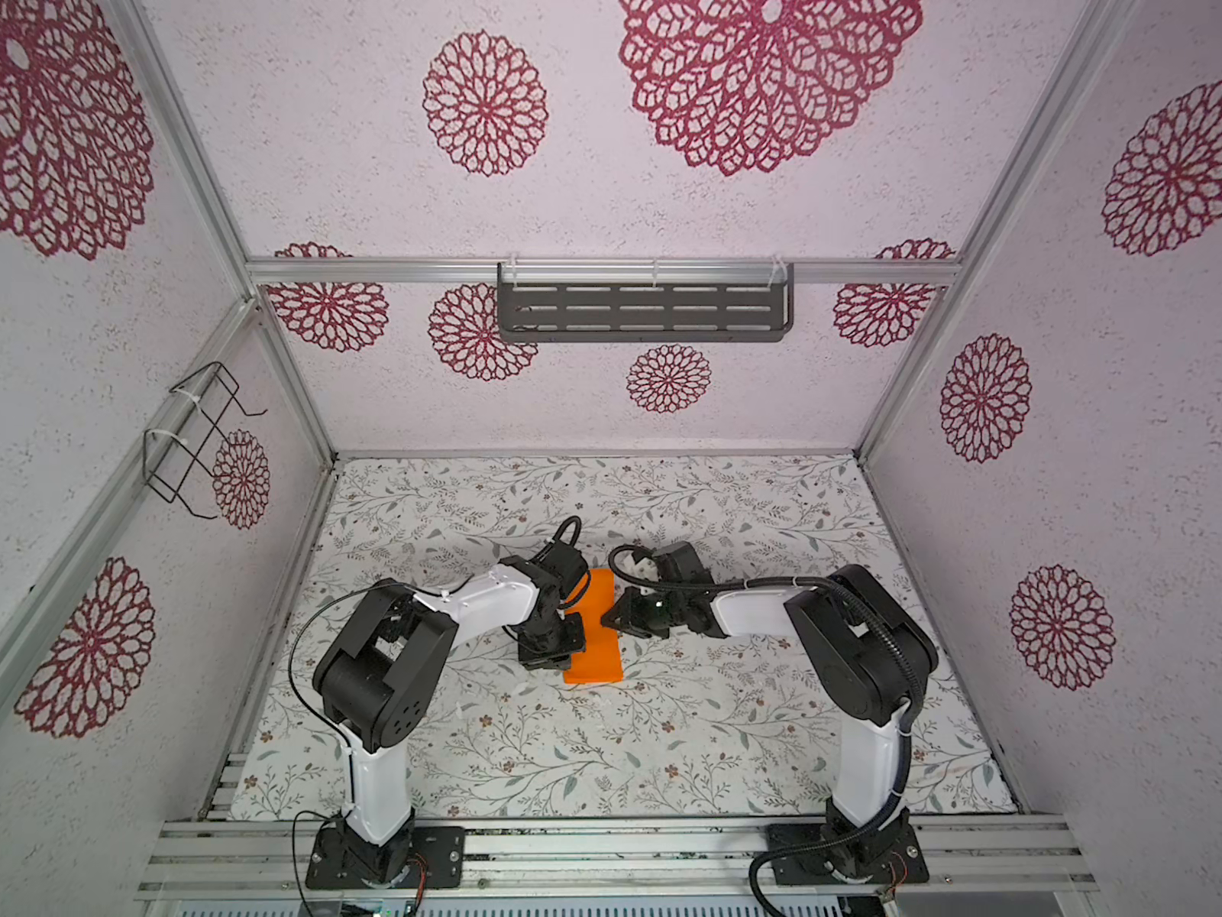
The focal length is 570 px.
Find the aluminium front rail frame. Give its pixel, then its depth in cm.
(192, 856), 76.7 cm
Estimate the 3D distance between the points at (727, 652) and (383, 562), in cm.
63.8
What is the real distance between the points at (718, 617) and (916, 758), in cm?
40.6
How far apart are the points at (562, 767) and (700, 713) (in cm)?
22.8
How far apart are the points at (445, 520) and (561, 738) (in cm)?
48.6
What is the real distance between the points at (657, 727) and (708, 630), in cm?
20.0
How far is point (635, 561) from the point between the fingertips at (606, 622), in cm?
12.2
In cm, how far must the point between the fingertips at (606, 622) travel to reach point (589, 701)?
14.2
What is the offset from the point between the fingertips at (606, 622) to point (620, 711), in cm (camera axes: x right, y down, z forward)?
1.7, 11.8, -9.8
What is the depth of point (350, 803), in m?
0.612
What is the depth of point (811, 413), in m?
1.220
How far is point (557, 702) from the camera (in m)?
0.892
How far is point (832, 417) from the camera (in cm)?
123.3
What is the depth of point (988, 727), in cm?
91.8
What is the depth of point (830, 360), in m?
1.117
